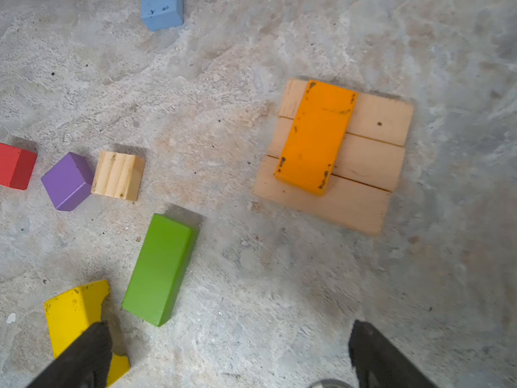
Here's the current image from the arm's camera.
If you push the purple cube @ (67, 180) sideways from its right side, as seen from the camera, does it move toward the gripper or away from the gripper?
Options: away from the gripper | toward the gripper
away from the gripper
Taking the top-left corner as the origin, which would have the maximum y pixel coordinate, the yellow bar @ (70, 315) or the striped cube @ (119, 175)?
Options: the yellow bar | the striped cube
the yellow bar
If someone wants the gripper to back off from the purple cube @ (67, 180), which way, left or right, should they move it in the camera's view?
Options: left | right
right
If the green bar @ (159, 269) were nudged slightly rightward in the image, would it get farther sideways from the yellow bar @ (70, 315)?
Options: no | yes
yes
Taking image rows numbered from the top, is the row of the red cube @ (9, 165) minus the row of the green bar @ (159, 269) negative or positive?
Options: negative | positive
negative
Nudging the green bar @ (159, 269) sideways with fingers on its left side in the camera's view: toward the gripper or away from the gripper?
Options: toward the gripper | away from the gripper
toward the gripper
